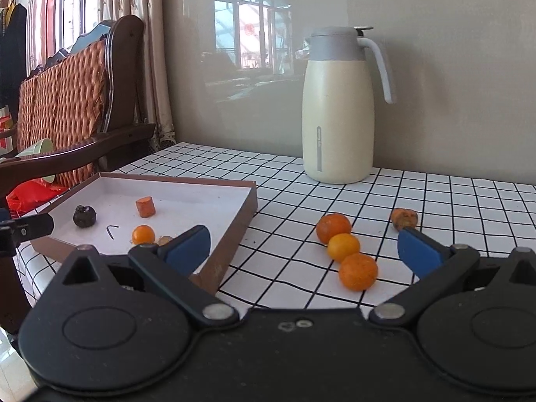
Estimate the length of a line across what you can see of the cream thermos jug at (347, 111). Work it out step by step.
Actual size: about 27.1 cm
Edges: (346, 184), (350, 26)
Apparent size = sqrt((350 - 346)^2 + (184 - 26)^2) = 158 px
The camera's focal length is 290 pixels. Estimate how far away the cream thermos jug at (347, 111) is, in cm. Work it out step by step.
Distance = focal length * actual size / apparent size = 290 * 27.1 / 158 = 49.7 cm
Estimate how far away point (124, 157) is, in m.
0.707
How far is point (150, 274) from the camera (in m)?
0.067
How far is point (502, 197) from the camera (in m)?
0.427
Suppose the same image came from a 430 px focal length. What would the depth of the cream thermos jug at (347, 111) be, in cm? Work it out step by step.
Distance = focal length * actual size / apparent size = 430 * 27.1 / 158 = 73.8 cm
